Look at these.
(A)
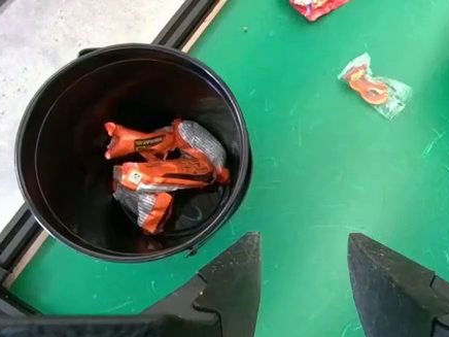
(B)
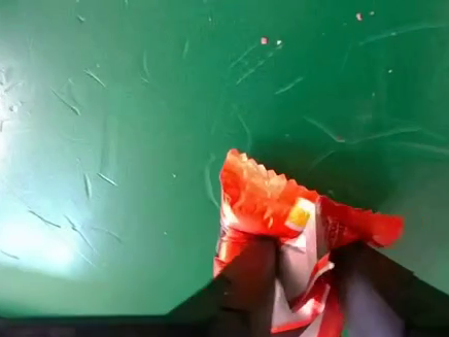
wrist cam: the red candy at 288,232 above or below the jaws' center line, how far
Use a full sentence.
In the eye-in-hand camera, the up/down gap between the gripper's aim and the red candy at 288,232 is 0.014 meters up.

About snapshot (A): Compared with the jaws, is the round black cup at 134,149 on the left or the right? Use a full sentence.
Compared with the jaws, the round black cup at 134,149 is off to the left.

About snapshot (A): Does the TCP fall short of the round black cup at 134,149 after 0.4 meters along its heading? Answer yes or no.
No.

